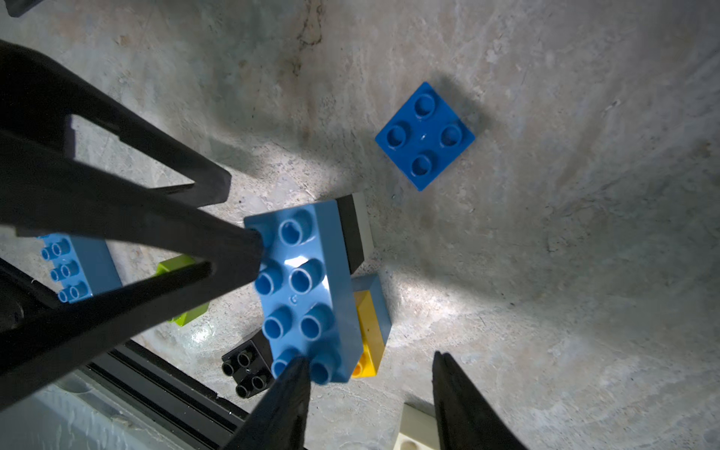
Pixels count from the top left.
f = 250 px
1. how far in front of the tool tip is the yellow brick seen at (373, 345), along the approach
0.020 metres
